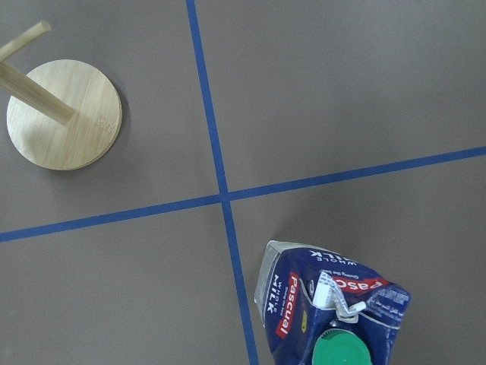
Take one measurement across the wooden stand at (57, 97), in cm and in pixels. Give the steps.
True size ~ 12.1 cm
Endpoints: (8, 130), (98, 70)
Apparent size = sqrt((98 - 8)**2 + (130 - 70)**2) = 108 px
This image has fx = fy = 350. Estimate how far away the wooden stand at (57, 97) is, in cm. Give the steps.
Depth = focal length * true size / apparent size = 350 * 12.1 / 108 = 39.2 cm
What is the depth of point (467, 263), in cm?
40.3
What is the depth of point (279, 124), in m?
0.416
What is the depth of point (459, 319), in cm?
39.6
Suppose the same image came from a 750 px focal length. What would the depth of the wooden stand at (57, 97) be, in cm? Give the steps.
Depth = focal length * true size / apparent size = 750 * 12.1 / 108 = 84.0 cm
